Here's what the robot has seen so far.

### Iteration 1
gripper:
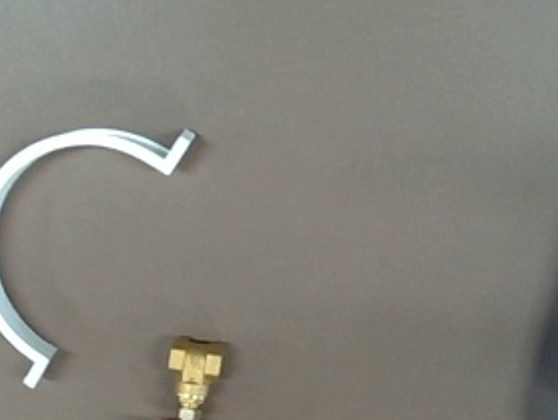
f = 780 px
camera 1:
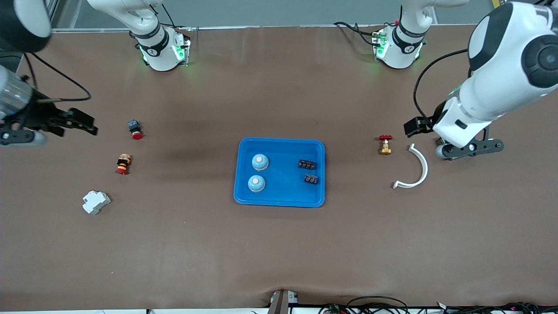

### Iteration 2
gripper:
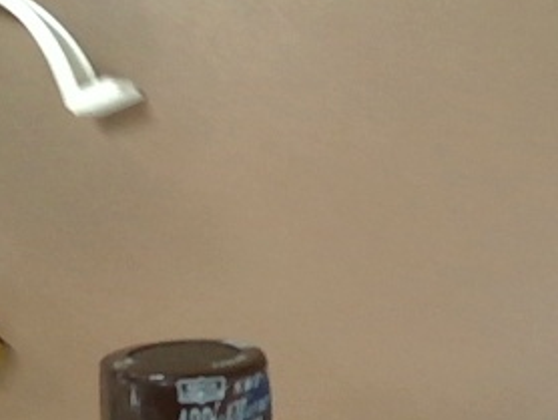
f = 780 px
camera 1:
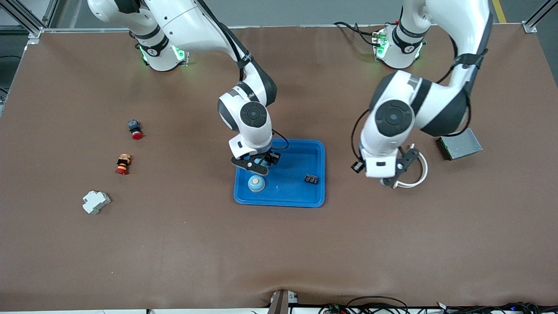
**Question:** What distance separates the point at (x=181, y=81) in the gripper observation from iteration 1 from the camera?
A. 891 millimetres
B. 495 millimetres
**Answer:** B.

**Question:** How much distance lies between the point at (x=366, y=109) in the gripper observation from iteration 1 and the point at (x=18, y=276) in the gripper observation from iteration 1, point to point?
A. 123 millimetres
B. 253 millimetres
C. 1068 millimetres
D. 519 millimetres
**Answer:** B.

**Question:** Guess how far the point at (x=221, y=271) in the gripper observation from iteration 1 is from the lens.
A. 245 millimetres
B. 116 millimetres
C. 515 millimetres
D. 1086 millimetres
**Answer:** C.

